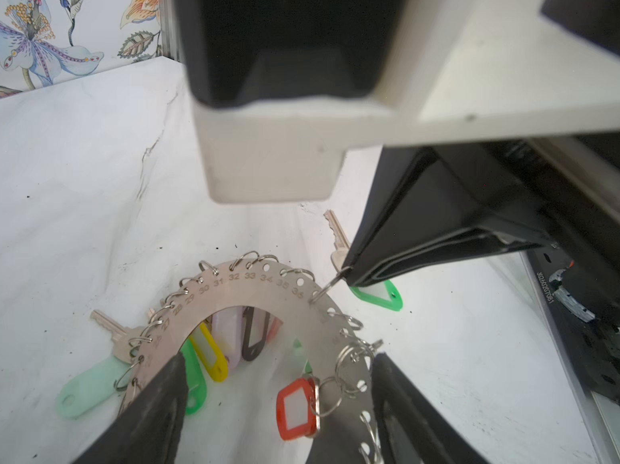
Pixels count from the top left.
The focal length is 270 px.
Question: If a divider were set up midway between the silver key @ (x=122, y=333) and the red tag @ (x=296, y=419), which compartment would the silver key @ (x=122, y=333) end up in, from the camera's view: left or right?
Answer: left

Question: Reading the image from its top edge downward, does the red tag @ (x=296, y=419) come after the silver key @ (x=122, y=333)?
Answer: yes

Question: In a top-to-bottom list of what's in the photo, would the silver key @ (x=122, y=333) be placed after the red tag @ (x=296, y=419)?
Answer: no

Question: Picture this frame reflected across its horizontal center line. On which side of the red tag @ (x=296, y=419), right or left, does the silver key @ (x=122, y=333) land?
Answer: left

